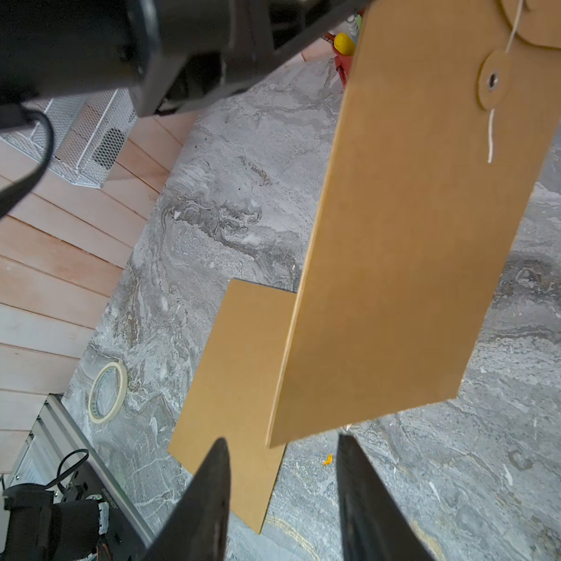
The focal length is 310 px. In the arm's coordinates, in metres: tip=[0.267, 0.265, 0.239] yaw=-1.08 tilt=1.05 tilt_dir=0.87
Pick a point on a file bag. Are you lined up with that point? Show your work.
File bag: at (415, 233)
Spot straight below the gripper: (433, 454)
Gap right in the picture: about 0.044 m, after correcting for the viewing angle (in raw pixels, the point is left of the landing spot)
Gap up in the picture: about 0.078 m
Picture right, in the arm's axes = (cos(yaw), sin(yaw)) = (cos(-1.08), sin(-1.08)) = (0.471, -0.882)
Picture up, in the arm's axes = (-sin(yaw), cos(yaw)) = (0.882, 0.471)
Move = gap right * picture right + gap up * picture up = 0.044 * (0.471, -0.882) + 0.078 * (0.882, 0.471) = (0.090, -0.002) m
Goal = tip + move = (0.267, 0.265) + (0.090, -0.002) = (0.357, 0.263) m
Distance to move = sqrt(0.090^2 + (-0.002)^2) = 0.090 m
Lined up (within 0.02 m)? 0.090 >= 0.02, so no
